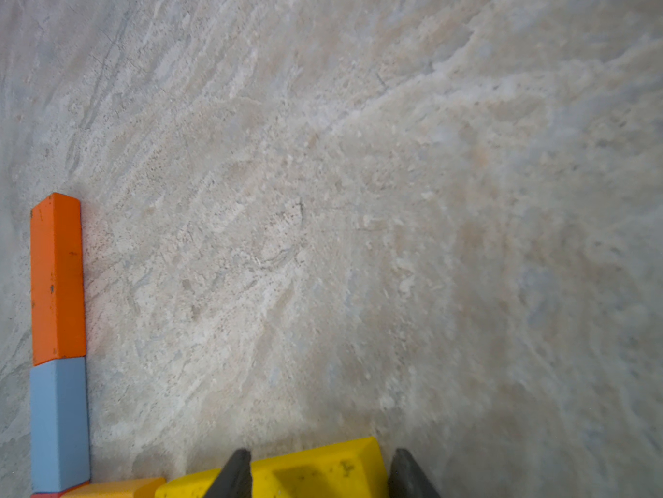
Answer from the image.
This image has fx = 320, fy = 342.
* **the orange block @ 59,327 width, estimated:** 2.8 cm
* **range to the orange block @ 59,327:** 17.1 cm
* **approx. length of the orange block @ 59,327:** 8.7 cm
